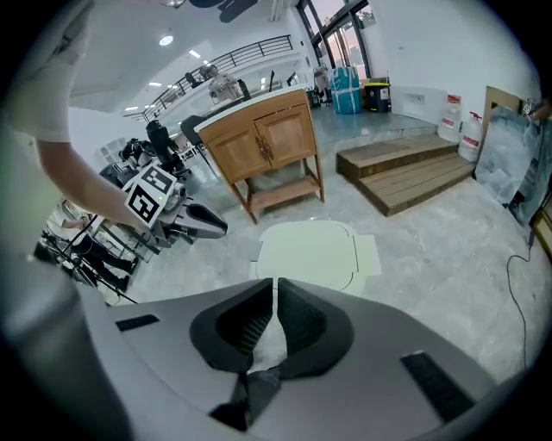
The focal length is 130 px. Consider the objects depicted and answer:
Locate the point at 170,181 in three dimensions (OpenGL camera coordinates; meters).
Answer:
(-0.209, 0.071, -0.205)

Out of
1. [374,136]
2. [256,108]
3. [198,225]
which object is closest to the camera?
[198,225]

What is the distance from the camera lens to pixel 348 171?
3.266 feet

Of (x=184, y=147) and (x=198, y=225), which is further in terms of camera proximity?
(x=184, y=147)

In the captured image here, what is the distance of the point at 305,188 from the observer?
0.942 metres

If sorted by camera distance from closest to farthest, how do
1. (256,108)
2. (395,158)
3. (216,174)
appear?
1. (256,108)
2. (395,158)
3. (216,174)

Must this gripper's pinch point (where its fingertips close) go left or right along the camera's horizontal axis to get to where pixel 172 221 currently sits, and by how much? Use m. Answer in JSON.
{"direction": "left", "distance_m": 0.181}

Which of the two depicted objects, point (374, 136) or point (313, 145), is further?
point (374, 136)

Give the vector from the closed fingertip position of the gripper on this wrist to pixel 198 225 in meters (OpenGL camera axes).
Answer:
(-0.145, 0.039, -0.118)

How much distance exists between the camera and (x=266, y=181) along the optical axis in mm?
1184

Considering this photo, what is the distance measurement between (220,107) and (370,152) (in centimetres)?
209.8

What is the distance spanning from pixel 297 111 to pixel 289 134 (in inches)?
4.95

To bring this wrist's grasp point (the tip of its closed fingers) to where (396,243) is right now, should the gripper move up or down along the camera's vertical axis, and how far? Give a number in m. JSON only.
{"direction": "down", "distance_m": 0.089}

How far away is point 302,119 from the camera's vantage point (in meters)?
0.564

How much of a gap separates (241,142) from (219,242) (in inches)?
31.34

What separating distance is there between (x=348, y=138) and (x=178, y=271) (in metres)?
1.927

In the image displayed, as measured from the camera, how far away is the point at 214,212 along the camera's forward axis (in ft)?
0.917

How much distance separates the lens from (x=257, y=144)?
0.630 m

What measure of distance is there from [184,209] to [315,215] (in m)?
0.818

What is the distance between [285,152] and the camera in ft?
2.227

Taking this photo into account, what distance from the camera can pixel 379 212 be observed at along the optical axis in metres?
0.741

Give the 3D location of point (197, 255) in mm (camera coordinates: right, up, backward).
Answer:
(-715, -329, -1011)

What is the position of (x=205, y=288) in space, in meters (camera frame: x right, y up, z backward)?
(-0.506, -0.487, -0.771)

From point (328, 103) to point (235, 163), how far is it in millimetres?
5130

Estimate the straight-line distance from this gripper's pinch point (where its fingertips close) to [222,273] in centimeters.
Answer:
86.8

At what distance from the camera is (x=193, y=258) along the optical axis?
99.5 centimetres

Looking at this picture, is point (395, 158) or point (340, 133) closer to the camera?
point (395, 158)
